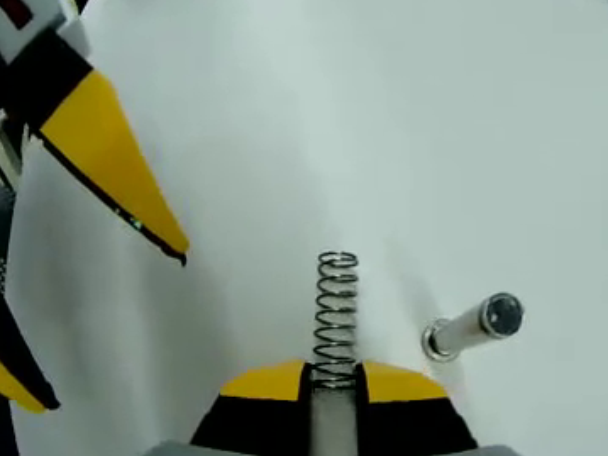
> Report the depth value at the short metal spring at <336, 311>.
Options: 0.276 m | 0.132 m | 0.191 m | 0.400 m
0.132 m
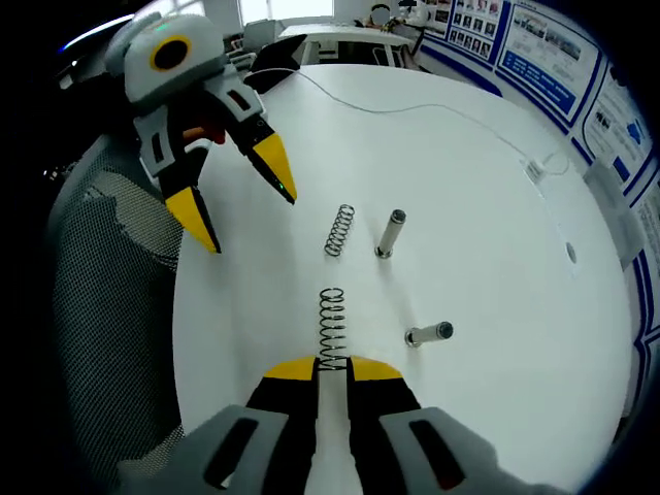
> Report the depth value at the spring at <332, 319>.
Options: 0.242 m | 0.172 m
0.172 m
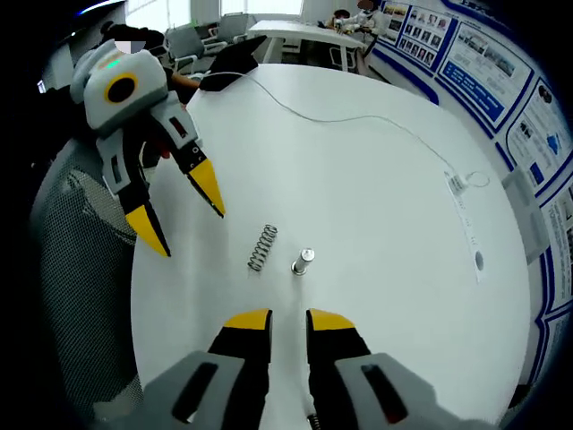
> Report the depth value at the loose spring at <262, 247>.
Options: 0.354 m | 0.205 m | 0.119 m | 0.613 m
0.205 m
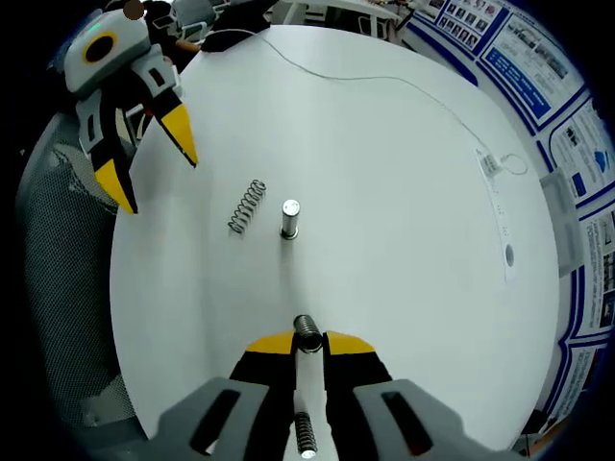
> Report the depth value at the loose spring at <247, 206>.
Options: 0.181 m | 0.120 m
0.181 m
